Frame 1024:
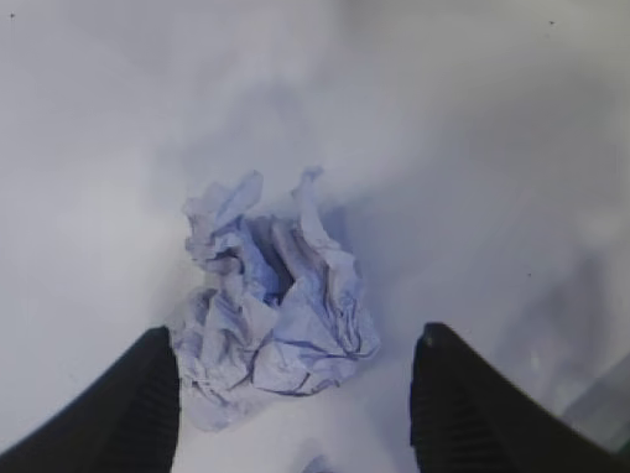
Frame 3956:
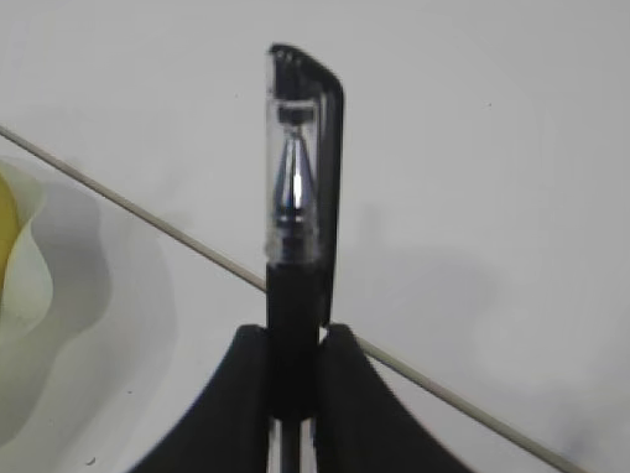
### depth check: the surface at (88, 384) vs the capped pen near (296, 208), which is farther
The surface at (88, 384).

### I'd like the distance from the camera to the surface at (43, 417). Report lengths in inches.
11.1 in.

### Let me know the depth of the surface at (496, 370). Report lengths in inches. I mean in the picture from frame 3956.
11.3 in.

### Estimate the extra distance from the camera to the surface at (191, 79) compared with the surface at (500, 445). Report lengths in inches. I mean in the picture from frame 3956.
6.9 in.

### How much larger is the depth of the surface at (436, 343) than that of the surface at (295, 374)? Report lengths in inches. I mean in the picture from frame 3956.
7.3 in.

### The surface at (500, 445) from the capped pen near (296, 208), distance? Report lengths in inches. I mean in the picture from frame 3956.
8.0 in.

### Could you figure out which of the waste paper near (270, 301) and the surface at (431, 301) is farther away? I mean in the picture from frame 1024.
The surface at (431, 301).

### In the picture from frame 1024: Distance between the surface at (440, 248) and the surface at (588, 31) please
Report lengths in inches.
3.6 in.

